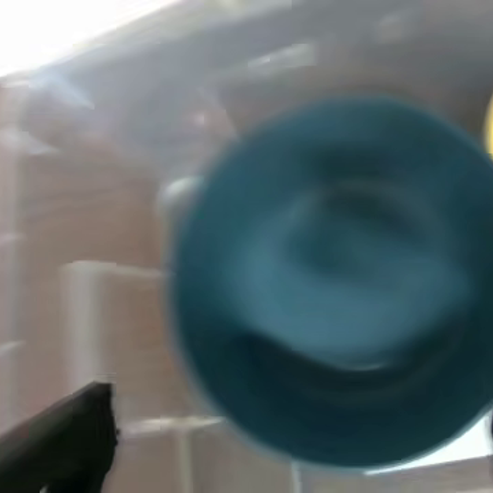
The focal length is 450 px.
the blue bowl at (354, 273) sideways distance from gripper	right: 34 mm
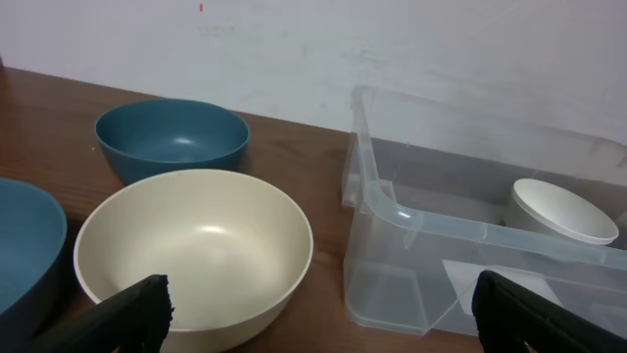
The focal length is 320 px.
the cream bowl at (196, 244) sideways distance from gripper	left: 114 mm
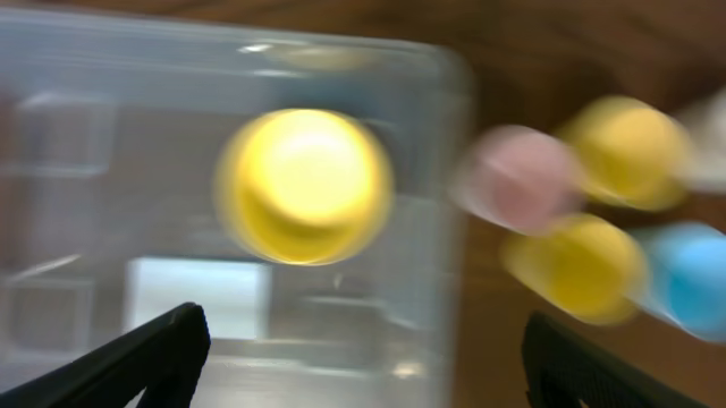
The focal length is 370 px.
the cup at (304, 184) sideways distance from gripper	left: 46 mm
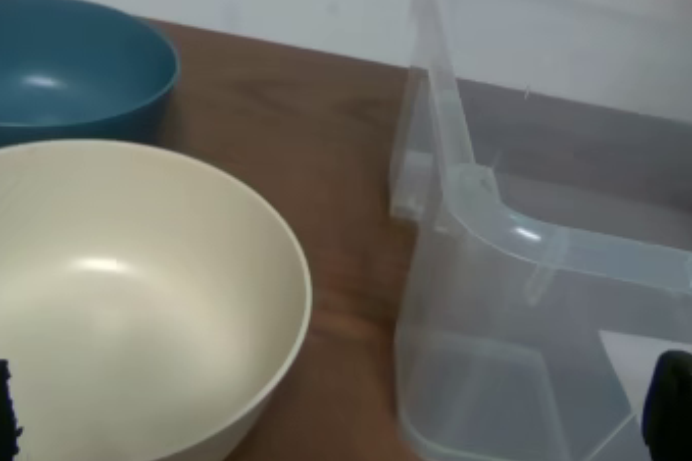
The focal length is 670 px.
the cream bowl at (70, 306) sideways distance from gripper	left: 112 mm
